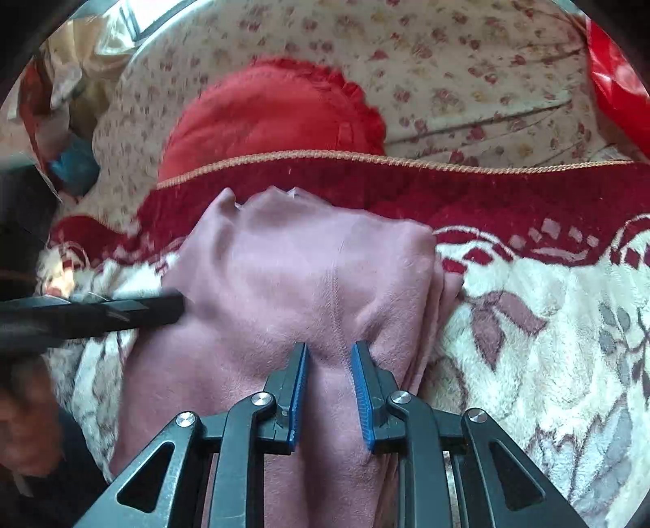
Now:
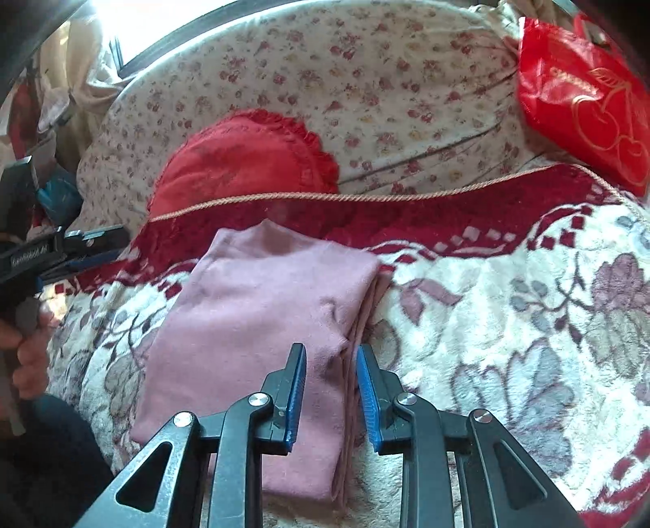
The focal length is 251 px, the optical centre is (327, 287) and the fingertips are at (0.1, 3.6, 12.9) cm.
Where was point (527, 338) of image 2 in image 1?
[610, 397]
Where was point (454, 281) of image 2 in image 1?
[538, 297]
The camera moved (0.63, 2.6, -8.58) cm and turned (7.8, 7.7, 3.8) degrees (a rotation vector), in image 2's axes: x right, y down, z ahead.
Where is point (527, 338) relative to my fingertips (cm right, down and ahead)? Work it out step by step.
Match in image 1: (610, 397)
Lens distortion: too large to triangulate
Depth ≈ 17.0 cm
Right of the camera ≈ 18.1 cm
Down from the camera ≈ 4.6 cm
From the fingertips = (right, down, depth) - fingertips = (18.1, 4.6, 17.0) - (0.1, 3.6, 12.9) = (18.0, 1.0, 4.1) cm
If I closed now, would that point be between the fingertips? no
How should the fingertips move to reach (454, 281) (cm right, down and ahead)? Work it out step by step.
Match in image 1: (538, 297)
Lens distortion: large, but it mostly cancels out here
Without the rotation = (538, 297) rotated by (-7.8, -7.7, -3.8) degrees = (489, 317)
Parallax in y = 317 - 281 = 36 px
Pixels from centre = 317 - 287 = 30 px
Depth = (focal length * move down - pixels from centre * move ahead) / parallax = (251 * 2.6 - 30 * (-8.58)) / 36 = (652.6 - (-257.4)) / 36 = 910 / 36 = 25.3 cm
Right of the camera ≈ 14.1 cm
Down from the camera ≈ -0.7 cm
From the fingertips = (right, down, depth) - fingertips = (14.1, -0.7, 25.3) - (0.1, 3.6, 12.9) = (14.0, -4.3, 12.4) cm
If I closed now, would that point be between the fingertips? no
